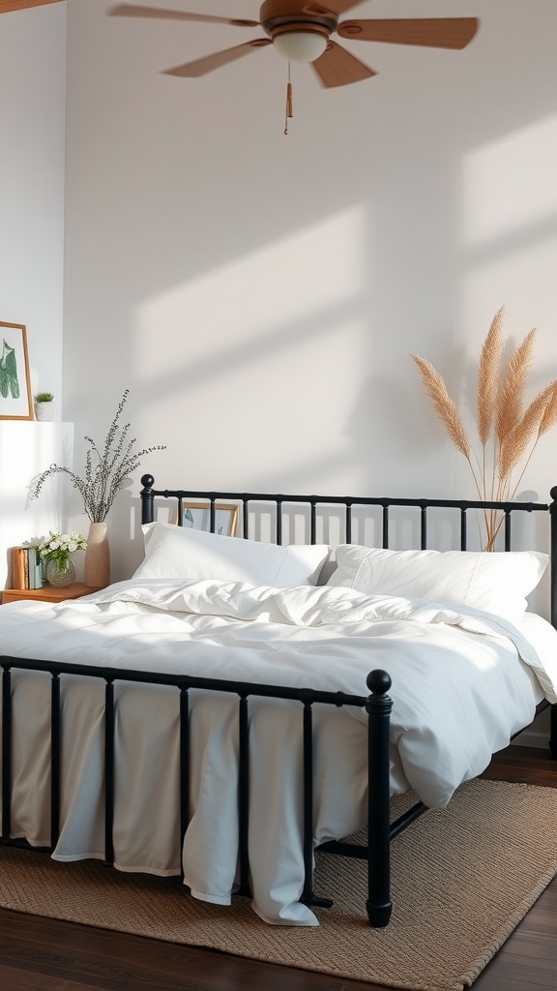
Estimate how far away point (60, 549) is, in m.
5.188
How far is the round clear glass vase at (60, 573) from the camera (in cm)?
520.7
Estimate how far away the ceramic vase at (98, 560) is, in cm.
530.5
